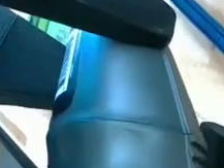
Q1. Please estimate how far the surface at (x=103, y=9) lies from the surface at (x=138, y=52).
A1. 16 millimeters

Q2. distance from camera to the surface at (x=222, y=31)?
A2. 211 millimeters

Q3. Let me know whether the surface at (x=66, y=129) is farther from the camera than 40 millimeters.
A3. yep

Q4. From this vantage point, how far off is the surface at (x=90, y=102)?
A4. 84 millimeters

